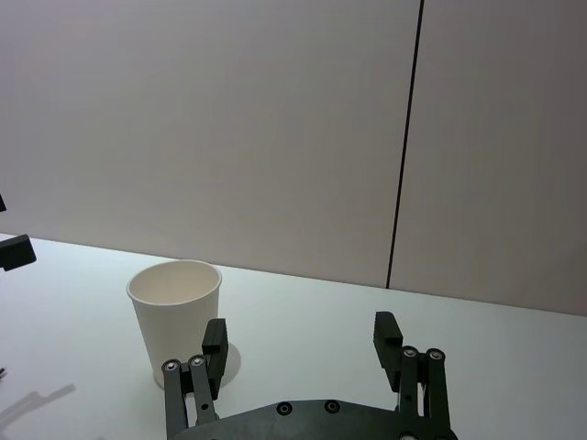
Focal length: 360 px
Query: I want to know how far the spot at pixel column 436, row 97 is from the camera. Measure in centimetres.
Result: The estimated depth of the spot at pixel column 436, row 97 from the camera is 44.9 cm.
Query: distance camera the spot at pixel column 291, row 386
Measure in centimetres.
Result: The estimated depth of the spot at pixel column 291, row 386 from the camera is 37.9 cm.
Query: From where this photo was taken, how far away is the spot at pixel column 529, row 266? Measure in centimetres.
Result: The estimated depth of the spot at pixel column 529, row 266 from the camera is 48.5 cm.
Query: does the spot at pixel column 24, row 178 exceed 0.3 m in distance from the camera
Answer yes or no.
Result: yes
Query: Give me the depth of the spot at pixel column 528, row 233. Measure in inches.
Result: In camera coordinates, the spot at pixel column 528, row 233 has a depth of 18.5 in.
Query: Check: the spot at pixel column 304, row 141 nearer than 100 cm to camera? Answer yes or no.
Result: yes
